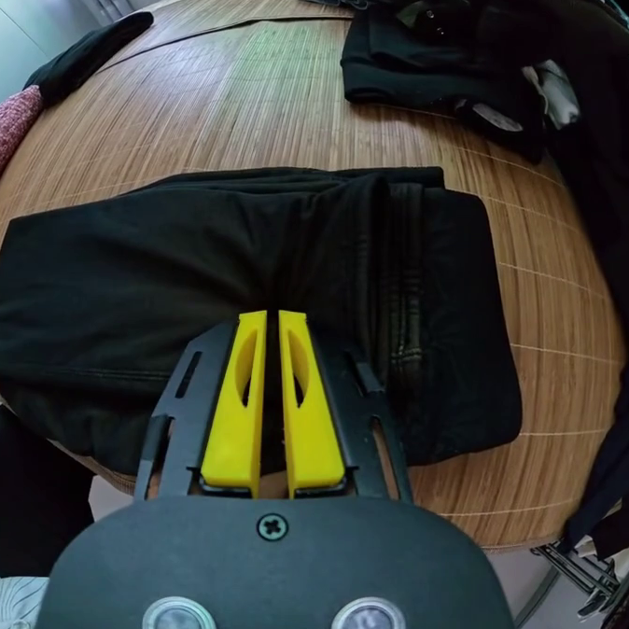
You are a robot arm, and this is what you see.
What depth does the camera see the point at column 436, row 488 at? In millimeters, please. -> Estimated at 196 millimeters.
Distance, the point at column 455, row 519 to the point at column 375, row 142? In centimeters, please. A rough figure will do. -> Estimated: 41 centimeters.
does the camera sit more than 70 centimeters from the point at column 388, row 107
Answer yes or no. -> no
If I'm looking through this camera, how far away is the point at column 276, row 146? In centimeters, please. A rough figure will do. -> Roughly 28 centimeters.
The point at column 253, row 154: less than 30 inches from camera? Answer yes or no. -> yes
